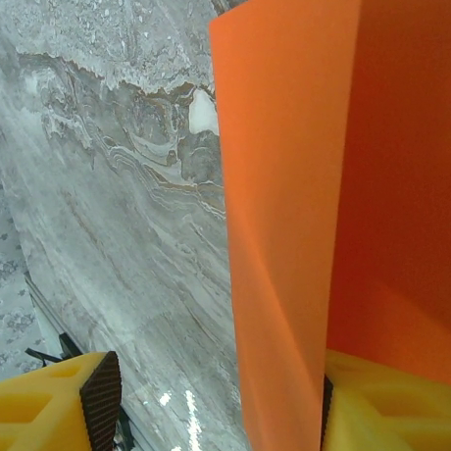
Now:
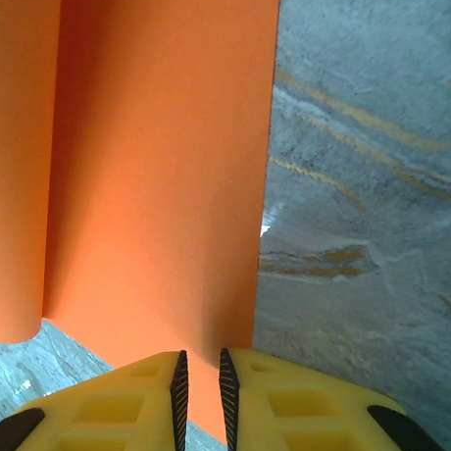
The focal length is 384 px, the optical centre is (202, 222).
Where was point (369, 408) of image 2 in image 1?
on the gripper
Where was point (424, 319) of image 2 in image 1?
out of view
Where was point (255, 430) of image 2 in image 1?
on the gripper
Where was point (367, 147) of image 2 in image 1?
out of view
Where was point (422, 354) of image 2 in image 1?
out of view
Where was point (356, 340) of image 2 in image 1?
out of view
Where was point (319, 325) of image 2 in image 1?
out of view
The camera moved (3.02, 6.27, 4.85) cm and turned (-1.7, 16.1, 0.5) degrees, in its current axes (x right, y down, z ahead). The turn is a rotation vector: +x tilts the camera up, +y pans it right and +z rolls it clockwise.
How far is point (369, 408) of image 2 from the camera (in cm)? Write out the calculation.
In image 1: it moves with the camera, so can't triangulate
Depth ≈ 6.2 cm
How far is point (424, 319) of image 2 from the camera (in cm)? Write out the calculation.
In image 1: out of view, so can't triangulate
Depth ≈ 6.1 cm
